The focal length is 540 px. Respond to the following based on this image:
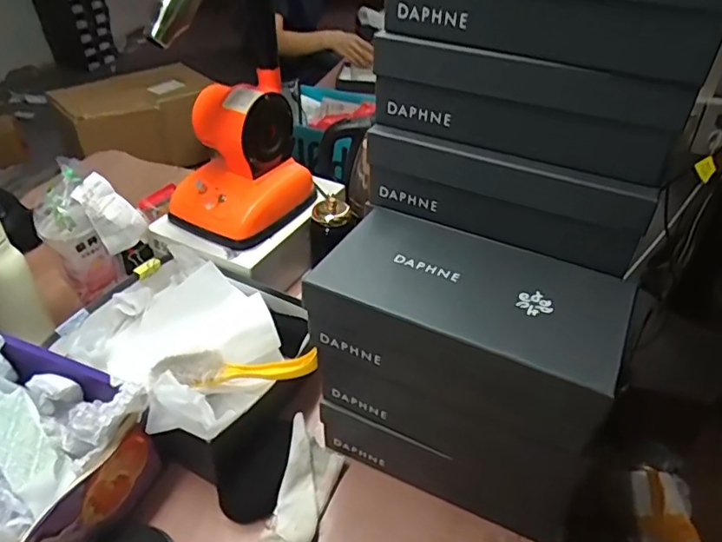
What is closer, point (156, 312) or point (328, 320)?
point (328, 320)

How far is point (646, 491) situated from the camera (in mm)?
1032

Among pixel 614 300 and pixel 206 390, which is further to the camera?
pixel 206 390

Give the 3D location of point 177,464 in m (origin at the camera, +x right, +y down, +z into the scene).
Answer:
(-0.232, 0.244, 0.685)

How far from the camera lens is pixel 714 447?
3.978ft

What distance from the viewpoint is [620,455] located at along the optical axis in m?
1.28

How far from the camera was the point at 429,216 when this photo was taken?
0.62 m

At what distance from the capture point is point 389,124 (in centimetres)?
59.2

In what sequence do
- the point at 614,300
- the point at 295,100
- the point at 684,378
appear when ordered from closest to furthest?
the point at 614,300
the point at 684,378
the point at 295,100

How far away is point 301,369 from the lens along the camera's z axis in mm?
667

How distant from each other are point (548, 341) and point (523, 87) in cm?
25.2

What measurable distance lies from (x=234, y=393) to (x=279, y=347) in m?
0.10

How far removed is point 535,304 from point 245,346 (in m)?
0.44

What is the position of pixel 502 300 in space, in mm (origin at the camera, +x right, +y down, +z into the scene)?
(136, 28, 523)

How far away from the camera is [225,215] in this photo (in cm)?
84.8

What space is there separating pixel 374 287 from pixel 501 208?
160 mm

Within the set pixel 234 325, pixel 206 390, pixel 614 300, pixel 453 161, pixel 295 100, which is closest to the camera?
pixel 614 300

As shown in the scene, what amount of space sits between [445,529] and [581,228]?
0.38 meters

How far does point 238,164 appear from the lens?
0.87 meters

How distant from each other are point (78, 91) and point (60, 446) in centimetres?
139.3

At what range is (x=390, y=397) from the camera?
1.951 feet

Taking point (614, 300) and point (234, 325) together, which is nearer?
point (614, 300)

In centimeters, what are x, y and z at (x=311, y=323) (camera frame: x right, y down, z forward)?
(-5.2, 5.6, 57.4)
